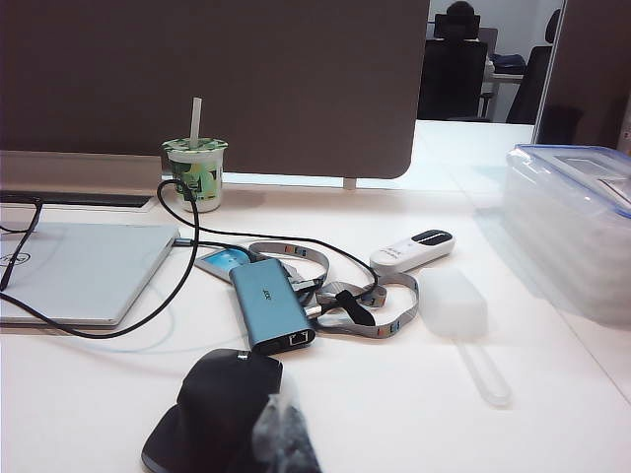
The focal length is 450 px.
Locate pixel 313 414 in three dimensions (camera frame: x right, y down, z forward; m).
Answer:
(-0.006, 0.128, 0.321)

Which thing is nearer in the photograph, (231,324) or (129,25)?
(231,324)

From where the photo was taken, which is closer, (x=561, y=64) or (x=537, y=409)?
(x=537, y=409)

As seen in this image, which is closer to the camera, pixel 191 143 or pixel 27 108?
pixel 191 143

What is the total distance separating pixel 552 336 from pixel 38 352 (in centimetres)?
44.9

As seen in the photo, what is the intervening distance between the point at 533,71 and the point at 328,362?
2398 mm

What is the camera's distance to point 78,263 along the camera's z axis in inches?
19.06

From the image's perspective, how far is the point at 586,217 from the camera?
444 millimetres

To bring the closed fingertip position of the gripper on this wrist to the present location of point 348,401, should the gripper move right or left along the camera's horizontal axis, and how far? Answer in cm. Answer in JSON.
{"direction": "right", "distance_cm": 2.9}

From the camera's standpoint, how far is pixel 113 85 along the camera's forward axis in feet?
2.37

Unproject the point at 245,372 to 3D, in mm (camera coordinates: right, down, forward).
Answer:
(-51, 93, 302)

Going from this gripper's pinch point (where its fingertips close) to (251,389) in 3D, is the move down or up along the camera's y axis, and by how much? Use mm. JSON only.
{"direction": "down", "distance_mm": 62}

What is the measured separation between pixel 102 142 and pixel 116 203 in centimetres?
14.6

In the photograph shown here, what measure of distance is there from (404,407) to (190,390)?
0.506ft

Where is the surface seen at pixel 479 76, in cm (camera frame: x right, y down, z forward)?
(115.7, -116.1, 329.2)

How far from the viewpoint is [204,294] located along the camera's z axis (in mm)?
462

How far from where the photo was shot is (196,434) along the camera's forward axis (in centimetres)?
26.2

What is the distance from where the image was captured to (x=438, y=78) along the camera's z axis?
3.30m

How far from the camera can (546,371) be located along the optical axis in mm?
372

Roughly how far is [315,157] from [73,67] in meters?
0.41

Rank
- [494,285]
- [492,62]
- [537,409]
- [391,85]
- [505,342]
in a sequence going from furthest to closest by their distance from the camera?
[492,62]
[391,85]
[494,285]
[505,342]
[537,409]

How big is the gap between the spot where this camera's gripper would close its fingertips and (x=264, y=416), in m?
0.20

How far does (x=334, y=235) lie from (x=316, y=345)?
24.0cm

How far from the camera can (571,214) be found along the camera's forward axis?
0.47 m

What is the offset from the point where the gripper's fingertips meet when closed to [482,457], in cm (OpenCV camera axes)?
(11.3, 10.7, 19.6)

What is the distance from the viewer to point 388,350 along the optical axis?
0.39 metres

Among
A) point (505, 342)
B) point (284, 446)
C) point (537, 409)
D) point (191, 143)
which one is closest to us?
point (284, 446)
